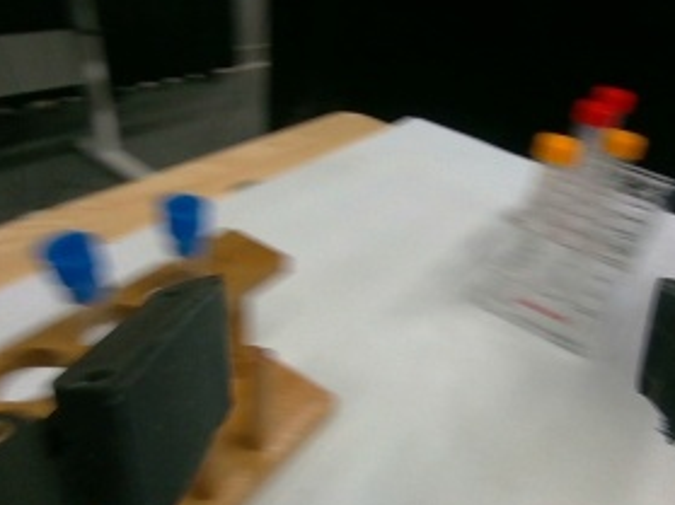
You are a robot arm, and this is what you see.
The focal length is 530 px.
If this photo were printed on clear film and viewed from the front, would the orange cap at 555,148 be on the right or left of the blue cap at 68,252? right
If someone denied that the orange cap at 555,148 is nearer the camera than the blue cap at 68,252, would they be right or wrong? right
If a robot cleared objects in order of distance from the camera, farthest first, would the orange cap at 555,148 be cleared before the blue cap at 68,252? yes
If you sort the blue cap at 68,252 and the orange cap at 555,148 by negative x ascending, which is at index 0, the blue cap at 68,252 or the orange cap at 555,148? the orange cap
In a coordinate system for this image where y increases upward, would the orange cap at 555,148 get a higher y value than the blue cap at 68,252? yes
